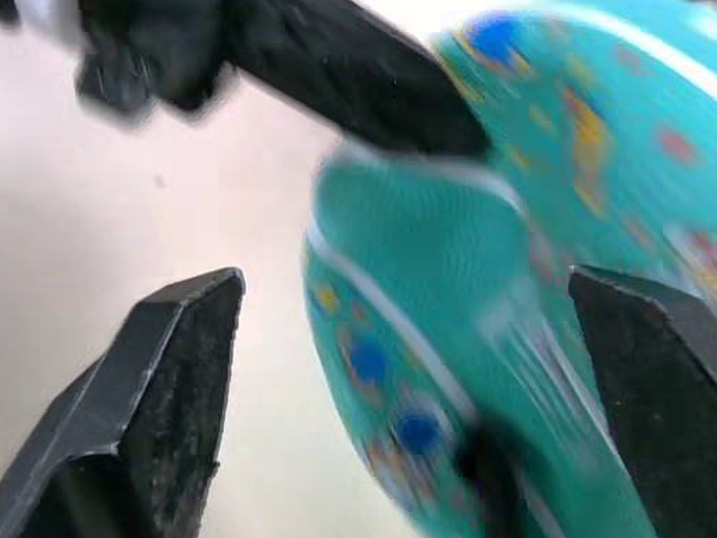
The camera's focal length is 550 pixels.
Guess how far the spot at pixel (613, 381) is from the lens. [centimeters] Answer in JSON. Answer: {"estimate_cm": 8.7}
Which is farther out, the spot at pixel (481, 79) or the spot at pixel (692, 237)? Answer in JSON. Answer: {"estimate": "spot at pixel (481, 79)"}
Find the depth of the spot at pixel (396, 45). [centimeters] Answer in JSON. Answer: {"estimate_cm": 14.2}
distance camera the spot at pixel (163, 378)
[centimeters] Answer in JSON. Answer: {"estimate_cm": 6.6}
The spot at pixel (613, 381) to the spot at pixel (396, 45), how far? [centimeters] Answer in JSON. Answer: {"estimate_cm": 10.0}
